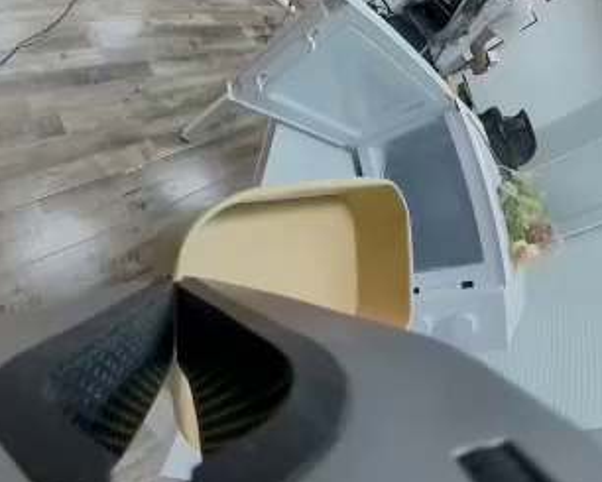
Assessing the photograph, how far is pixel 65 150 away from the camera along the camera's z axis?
0.85 metres

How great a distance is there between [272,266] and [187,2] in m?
2.00

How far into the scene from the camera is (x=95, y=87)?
94.0cm

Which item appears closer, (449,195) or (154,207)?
(449,195)

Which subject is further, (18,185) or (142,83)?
(142,83)

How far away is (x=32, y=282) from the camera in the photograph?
77.5 cm

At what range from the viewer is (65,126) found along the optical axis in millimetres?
848

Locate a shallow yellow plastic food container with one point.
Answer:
(315, 244)

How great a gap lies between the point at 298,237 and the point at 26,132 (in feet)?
3.85

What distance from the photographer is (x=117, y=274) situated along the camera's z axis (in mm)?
1017

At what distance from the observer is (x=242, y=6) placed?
1.78 m

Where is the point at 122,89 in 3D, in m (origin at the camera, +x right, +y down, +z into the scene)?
(-0.768, -0.660, 1.043)

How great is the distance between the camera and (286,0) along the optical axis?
2243 millimetres

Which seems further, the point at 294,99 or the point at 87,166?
the point at 87,166

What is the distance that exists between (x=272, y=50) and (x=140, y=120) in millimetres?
999

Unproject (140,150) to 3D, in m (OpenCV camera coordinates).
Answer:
(-0.670, -0.366, 1.106)

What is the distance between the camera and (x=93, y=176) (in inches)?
37.22

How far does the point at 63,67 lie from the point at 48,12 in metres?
0.34
